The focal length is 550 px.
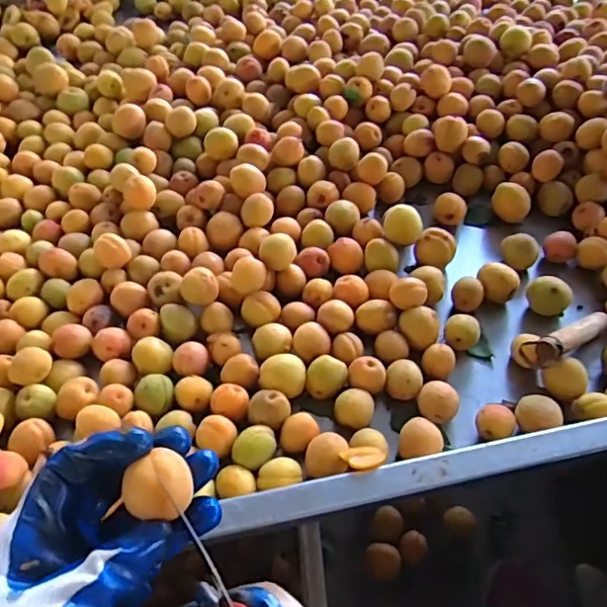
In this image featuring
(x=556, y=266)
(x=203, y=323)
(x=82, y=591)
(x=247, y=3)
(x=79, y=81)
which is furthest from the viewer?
(x=247, y=3)

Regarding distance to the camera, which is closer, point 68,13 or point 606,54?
point 606,54

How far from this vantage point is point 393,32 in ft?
2.90

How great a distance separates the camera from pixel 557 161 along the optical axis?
68.7cm

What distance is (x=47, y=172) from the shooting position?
71.4 cm

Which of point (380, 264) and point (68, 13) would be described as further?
point (68, 13)

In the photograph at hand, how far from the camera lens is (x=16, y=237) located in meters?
0.64

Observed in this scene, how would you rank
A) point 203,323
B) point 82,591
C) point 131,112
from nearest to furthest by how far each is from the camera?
point 82,591 < point 203,323 < point 131,112

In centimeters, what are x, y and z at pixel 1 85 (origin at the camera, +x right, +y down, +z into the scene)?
(-43.6, -31.5, 79.5)

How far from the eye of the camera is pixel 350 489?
1.442ft

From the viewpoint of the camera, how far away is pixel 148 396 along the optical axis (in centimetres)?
51.3

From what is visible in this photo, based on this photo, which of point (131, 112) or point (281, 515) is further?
point (131, 112)

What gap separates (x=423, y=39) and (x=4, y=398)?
2.596 feet

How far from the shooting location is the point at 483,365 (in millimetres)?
578

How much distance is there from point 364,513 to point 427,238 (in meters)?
0.44

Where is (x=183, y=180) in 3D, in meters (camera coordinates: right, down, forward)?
(-0.151, -0.154, 0.691)

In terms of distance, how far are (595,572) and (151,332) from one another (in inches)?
27.01

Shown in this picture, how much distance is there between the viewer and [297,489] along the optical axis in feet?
1.45

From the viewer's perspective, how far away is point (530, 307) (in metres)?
0.60

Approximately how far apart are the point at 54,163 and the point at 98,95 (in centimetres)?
15.3

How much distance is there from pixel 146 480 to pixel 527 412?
0.36 meters

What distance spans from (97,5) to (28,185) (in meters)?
0.48

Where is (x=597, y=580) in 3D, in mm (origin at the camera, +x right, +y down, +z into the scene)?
(404, 381, 756)
